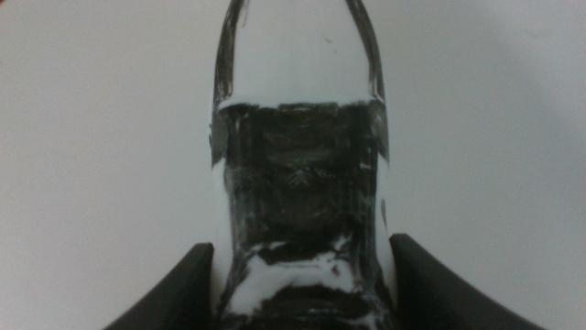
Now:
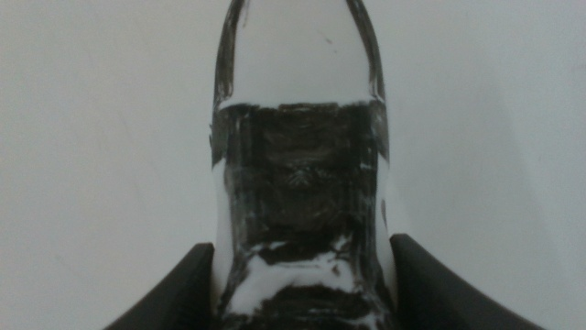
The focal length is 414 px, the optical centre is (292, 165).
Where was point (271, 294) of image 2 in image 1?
moved
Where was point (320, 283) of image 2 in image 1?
moved
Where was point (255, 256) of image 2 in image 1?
moved
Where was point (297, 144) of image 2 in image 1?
moved
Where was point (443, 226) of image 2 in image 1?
out of view
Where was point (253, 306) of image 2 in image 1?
moved
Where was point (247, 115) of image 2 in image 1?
moved
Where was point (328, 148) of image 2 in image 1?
moved
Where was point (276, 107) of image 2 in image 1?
moved
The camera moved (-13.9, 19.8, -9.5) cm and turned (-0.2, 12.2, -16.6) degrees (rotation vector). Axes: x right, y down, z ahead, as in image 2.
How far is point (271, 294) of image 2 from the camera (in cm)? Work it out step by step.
Match in image 1: it moved, so can't triangulate
Depth by eye: about 8.2 cm
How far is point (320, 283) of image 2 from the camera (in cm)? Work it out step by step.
Match in image 1: it moved, so can't triangulate
Depth by eye: about 8.3 cm
